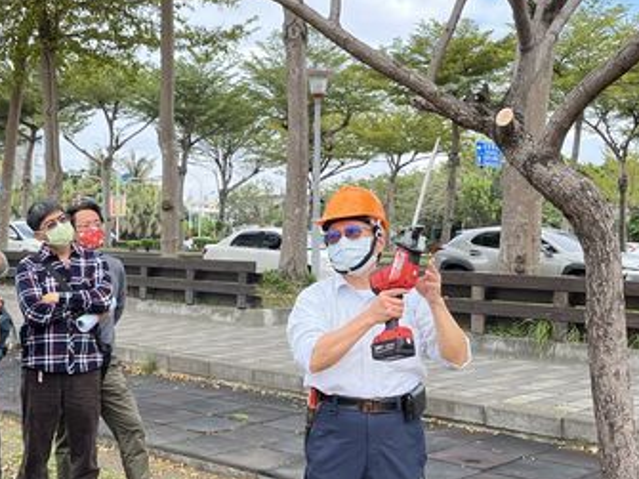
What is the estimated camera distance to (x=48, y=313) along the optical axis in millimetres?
4329

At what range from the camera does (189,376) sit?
32.4 feet

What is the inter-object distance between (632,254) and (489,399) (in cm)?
1334

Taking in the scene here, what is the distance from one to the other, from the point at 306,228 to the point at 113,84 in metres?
21.3

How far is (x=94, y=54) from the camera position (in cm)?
1784

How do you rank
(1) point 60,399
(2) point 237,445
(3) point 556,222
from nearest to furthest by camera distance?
(1) point 60,399
(2) point 237,445
(3) point 556,222

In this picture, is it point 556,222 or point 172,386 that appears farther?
point 556,222

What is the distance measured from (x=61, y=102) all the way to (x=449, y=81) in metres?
19.0

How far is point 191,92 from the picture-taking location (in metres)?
36.0

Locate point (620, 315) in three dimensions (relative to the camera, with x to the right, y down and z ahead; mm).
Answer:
(908, 232, 2827)

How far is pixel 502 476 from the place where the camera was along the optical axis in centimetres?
599

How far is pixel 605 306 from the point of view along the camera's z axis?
9.28ft

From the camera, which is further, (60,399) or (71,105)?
(71,105)

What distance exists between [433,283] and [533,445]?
436cm

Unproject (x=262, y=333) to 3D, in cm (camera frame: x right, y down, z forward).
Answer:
(-80, 129, 1249)

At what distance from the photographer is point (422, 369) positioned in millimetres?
2999

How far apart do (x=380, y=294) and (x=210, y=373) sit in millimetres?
7211

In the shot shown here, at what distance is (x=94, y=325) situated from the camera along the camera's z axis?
4463mm

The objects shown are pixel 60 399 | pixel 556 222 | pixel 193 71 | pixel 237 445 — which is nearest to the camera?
pixel 60 399

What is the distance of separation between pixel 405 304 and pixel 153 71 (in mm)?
31228

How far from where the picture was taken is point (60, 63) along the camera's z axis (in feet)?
60.4

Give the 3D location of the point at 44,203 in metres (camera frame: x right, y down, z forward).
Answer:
(-1.41, -0.19, 4.56)

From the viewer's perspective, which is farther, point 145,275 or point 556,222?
point 556,222
